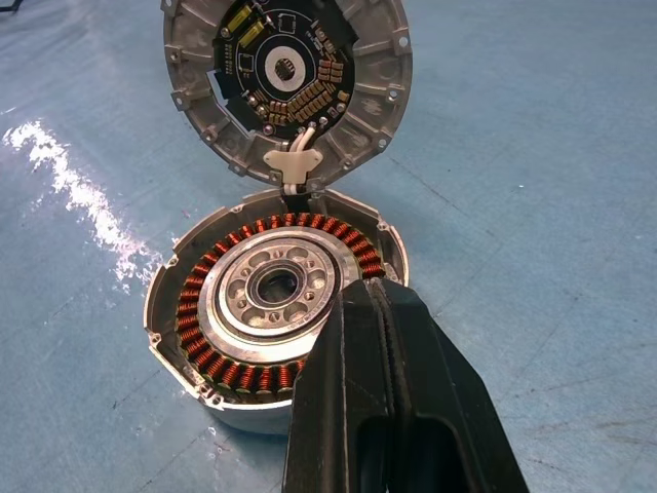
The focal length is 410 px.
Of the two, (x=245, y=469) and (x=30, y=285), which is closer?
(x=245, y=469)

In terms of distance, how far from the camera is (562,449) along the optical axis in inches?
4.96

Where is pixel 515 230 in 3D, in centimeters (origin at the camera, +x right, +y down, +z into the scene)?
(8.7, -0.7, 18.2)

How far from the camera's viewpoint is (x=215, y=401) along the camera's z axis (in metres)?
0.124

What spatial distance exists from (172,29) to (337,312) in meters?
0.131

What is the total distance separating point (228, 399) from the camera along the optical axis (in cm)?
13.1

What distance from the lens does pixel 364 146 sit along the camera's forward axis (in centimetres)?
15.9

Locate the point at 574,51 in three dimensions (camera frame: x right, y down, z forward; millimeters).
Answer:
(165, -127, 262)

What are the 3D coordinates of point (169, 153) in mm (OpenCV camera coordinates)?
(-104, -63, 276)

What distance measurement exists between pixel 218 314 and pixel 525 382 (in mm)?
112

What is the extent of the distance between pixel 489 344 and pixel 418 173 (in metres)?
0.101

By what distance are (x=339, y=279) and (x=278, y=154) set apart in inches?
2.35

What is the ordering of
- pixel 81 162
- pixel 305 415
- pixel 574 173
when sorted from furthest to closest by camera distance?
pixel 81 162 > pixel 574 173 > pixel 305 415

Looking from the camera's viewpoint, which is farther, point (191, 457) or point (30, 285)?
point (30, 285)

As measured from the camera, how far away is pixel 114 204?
251 millimetres

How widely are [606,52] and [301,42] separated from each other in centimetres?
22.3

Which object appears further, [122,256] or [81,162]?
[81,162]

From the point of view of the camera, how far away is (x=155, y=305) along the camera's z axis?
0.497 ft

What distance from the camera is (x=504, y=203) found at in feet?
0.632

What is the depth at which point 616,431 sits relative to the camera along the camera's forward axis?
12.6cm

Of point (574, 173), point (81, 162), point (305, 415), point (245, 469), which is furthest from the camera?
point (81, 162)

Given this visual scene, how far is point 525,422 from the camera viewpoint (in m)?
0.133

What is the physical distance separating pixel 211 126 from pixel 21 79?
38.1 cm
